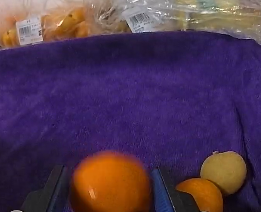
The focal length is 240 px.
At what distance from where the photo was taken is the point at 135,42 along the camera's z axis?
0.755 feet

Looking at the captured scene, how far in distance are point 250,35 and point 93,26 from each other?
0.562 ft

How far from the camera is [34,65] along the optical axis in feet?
0.830

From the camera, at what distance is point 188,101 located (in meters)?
0.198

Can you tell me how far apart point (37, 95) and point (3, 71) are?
6.9 centimetres

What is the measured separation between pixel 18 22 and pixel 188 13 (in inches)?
9.61

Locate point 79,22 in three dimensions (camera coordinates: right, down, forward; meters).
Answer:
(-0.066, -0.111, 0.294)

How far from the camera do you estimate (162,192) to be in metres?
0.096

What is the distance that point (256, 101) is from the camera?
15.5 cm

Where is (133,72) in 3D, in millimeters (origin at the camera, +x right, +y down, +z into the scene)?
(3, -33, 235)

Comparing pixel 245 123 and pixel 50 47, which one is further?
pixel 50 47

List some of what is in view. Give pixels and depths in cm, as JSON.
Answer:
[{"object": "pale yellow fruit", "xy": [222, 172], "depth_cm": 12.0}]

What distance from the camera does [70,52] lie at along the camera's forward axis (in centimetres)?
24.4

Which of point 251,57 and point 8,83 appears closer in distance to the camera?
point 251,57

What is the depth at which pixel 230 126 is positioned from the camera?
16.5cm

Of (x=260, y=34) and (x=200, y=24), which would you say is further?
(x=200, y=24)

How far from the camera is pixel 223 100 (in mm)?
188
